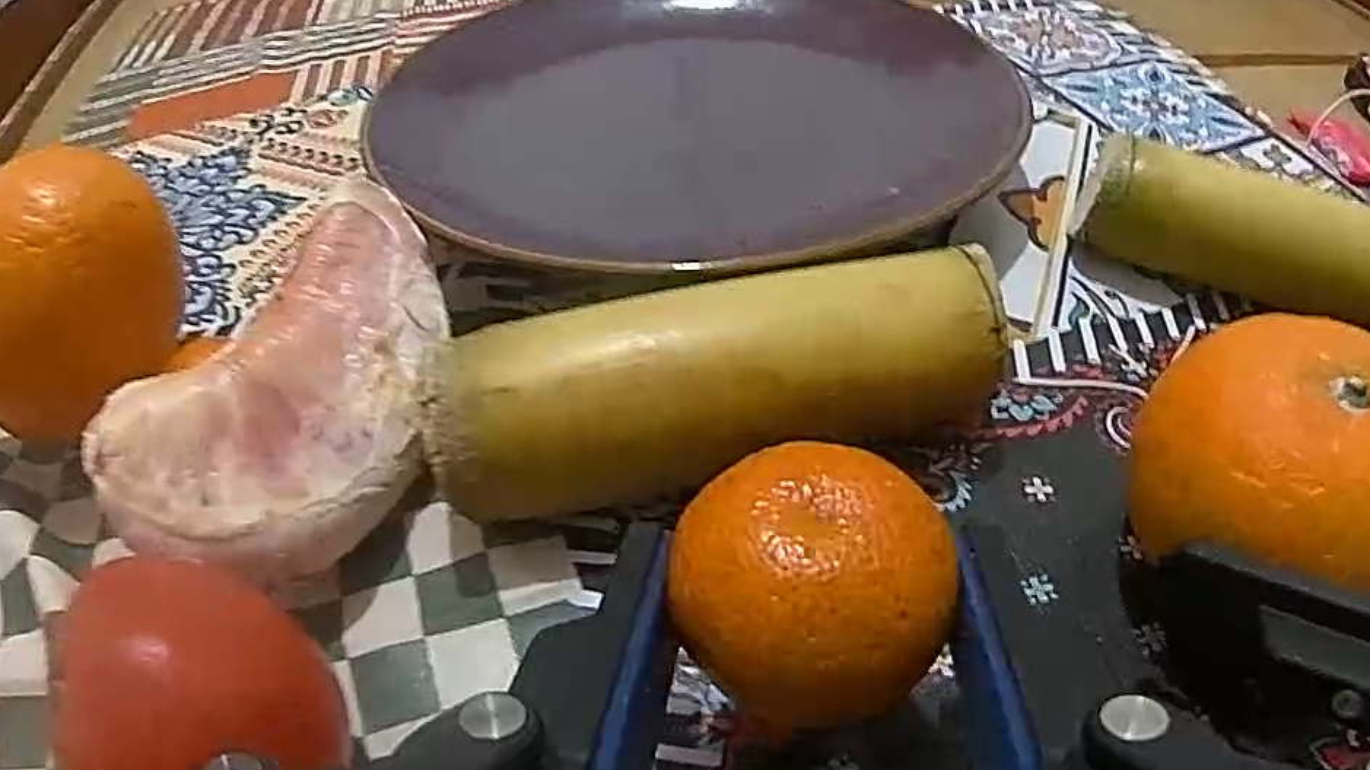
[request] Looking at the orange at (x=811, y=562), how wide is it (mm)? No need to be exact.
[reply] 34 millimetres
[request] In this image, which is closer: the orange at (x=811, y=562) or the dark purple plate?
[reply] the orange
